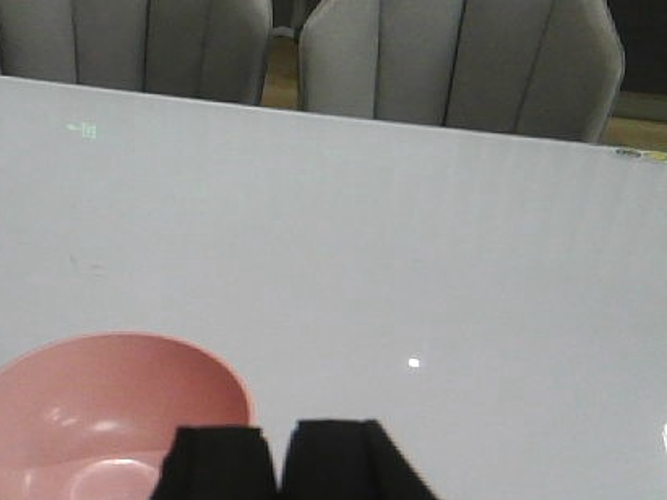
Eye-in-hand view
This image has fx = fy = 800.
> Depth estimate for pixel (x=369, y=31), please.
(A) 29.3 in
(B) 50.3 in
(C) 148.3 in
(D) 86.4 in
B
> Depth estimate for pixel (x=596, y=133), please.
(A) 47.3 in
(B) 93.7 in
A
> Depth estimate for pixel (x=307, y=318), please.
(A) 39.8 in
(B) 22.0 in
B
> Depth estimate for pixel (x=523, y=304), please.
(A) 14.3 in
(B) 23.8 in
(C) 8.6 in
B
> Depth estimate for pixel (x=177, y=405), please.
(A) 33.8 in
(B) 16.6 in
B
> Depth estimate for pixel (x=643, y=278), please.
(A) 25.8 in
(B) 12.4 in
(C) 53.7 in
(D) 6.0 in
A
